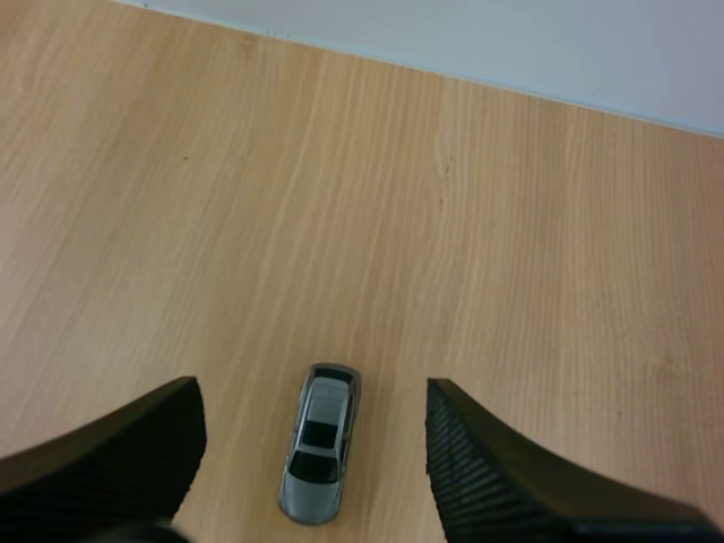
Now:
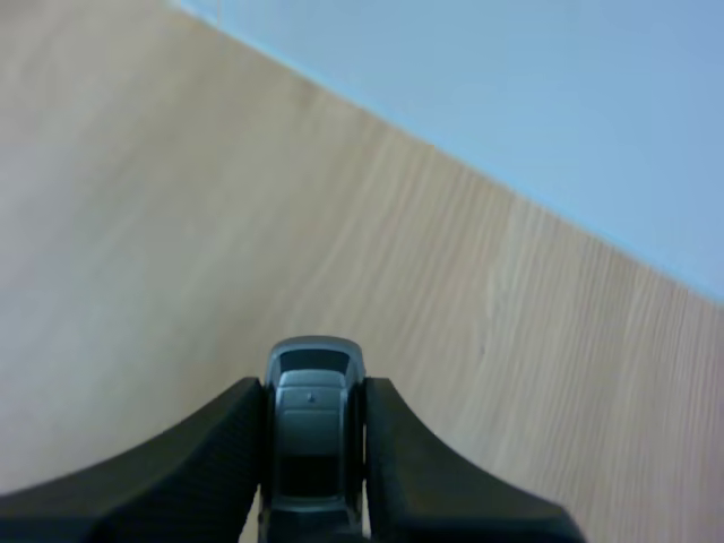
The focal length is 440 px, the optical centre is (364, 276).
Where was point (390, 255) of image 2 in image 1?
[348, 147]
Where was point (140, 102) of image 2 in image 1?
[119, 84]
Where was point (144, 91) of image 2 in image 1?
[119, 75]
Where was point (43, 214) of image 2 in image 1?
[71, 183]
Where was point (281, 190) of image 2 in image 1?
[246, 121]
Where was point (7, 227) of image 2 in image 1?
[48, 199]
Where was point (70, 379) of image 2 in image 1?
[125, 291]
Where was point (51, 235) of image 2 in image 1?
[81, 196]
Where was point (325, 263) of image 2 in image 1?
[296, 166]
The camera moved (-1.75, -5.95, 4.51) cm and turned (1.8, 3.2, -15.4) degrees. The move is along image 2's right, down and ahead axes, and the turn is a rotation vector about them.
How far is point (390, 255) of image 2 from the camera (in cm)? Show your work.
Same point in image 1: (348, 147)
Lens distortion: small
Without the rotation = (348, 147) rotated by (-1.8, -3.2, 15.4) degrees = (357, 159)
Shift in y = 159 - 255 = -96 px
Pixels from centre = 159 - 276 = -117 px
Depth = (focal length * move down - pixels from centre * move ahead) / shift = (440 * (-5.95) - (-117) * 4.51) / (-96) = (-2618 - (-527.67)) / (-96) = -2090.33 / (-96) = 21.8 cm
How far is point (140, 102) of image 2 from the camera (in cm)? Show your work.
Same point in image 1: (119, 84)
Lens distortion: small
Without the rotation = (119, 84) rotated by (-1.8, -3.2, 15.4) degrees = (150, 33)
Shift in y = 33 - 102 = -69 px
Pixels from centre = 33 - 276 = -243 px
Depth = (focal length * move down - pixels from centre * move ahead) / shift = (440 * (-5.95) - (-243) * 4.51) / (-69) = (-2618 - (-1095.93)) / (-69) = -1522.07 / (-69) = 22.1 cm
